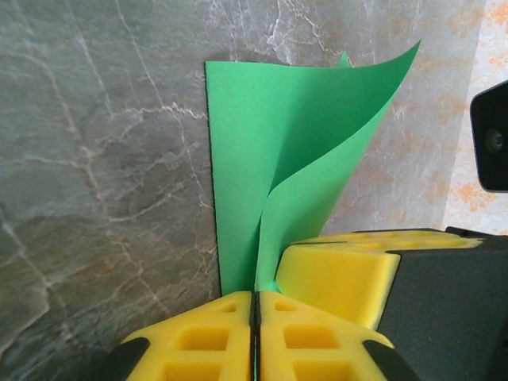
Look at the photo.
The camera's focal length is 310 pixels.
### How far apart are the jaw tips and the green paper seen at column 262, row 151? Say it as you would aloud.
Five centimetres

